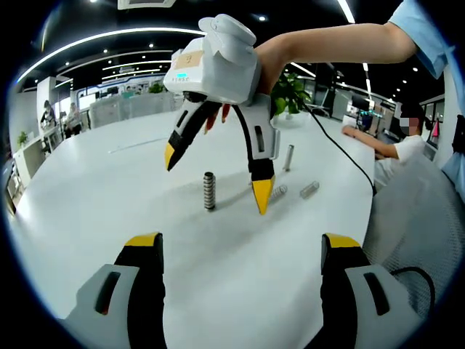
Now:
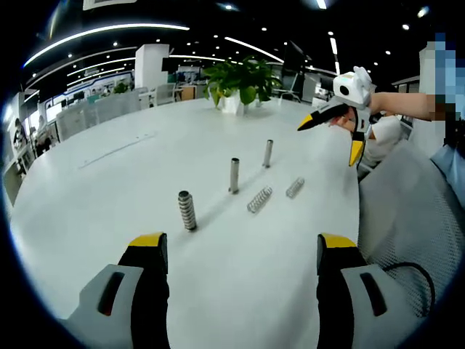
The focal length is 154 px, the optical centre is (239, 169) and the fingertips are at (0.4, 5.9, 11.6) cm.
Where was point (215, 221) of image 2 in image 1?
[232, 206]
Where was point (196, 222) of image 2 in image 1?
[215, 203]
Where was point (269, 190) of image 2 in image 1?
[285, 188]
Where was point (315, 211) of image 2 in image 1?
[325, 212]
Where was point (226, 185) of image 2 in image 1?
[247, 180]
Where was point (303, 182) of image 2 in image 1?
[318, 186]
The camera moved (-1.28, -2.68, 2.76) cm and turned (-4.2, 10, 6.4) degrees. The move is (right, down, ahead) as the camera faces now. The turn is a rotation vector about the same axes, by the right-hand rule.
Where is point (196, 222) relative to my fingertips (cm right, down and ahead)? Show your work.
Same point in image 1: (215, 203)
Lens distortion: too large to triangulate
Depth by eye ≈ 18.7 cm
Right of the camera ≈ -5.5 cm
Down from the camera ≈ 6.8 cm
Offset = (right, down, depth) - fingertips = (-5.5, 6.8, 18.7) - (0.4, 5.9, 11.6) = (-5.9, 0.9, 7.1) cm
Is that point where the fingertips would close? no
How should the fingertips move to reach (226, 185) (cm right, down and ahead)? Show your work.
Same point in image 1: (247, 180)
Lens distortion: small
With the camera's turn undone = (247, 180) rotated by (4.2, -10, -6.4) degrees = (221, 169)
Parallax in y = 169 - 185 = -16 px
Pixels from centre = 169 - 169 = 0 px
Depth = (focal length × move down - pixels from centre × move ahead) / parallax = (154 × (-2.68) - 0 × 2.76) / (-16) = (-412.72 - 0) / (-16) = -412.72 / (-16) = 25.8 cm
Right of the camera = (x - centre x) × depth / focal length = (226 - 239) × 25.8 / 154 = -2.2 cm
Down from the camera = (y - centre y) × depth / focal length = (185 - 169) × 25.8 / 154 = 2.7 cm
Offset = (right, down, depth) - fingertips = (-2.2, 2.7, 25.8) - (0.4, 5.9, 11.6) = (-2.6, -3.2, 14.2) cm
Is that point where the fingertips would close? no
